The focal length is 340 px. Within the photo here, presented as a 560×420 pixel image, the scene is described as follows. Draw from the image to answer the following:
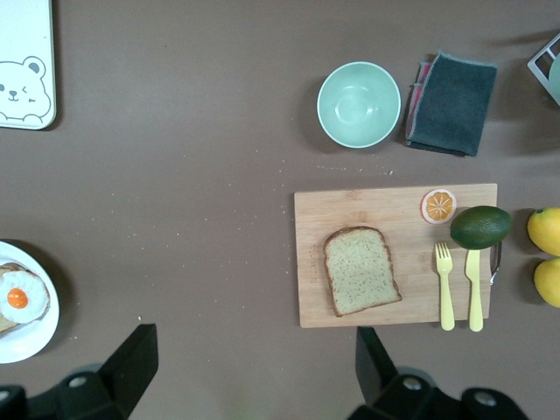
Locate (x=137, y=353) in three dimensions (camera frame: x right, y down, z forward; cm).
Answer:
(-5.6, 5.5, 12.9)

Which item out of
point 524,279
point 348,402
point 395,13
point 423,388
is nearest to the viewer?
point 423,388

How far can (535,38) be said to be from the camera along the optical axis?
1.685 ft

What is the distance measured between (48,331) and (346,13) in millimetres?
713

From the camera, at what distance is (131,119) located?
1.775 ft

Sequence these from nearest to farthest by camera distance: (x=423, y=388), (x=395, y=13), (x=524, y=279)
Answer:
(x=423, y=388), (x=395, y=13), (x=524, y=279)

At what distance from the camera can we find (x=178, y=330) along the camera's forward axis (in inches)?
23.90

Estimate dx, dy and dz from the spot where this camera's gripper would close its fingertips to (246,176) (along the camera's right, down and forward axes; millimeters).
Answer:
(-48, -117, 392)

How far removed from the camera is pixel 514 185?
55.3 centimetres

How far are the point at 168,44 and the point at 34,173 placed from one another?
1.015 ft

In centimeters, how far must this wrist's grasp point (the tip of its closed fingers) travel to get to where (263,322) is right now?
46.1

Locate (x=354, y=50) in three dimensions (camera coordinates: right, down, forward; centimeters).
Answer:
(11.2, -24.9, 51.9)

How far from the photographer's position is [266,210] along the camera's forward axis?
566 millimetres

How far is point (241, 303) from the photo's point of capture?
596mm

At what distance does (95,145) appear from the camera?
54.9 centimetres

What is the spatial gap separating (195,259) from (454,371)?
512 millimetres

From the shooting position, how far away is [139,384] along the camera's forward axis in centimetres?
13.2

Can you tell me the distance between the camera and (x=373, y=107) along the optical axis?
0.517 meters

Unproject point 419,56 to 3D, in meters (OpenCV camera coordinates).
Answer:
(0.213, -0.240, 0.520)

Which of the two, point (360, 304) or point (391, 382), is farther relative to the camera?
point (360, 304)

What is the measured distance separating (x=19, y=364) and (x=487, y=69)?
950mm

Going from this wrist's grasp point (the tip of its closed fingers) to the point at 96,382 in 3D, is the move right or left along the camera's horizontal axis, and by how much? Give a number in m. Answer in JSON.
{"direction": "left", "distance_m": 0.049}

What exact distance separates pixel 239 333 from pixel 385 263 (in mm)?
285

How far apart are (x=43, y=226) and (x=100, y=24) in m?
0.343

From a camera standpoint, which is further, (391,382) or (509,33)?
(509,33)

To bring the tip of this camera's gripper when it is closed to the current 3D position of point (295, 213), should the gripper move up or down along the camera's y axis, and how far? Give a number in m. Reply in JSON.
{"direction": "up", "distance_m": 0.057}
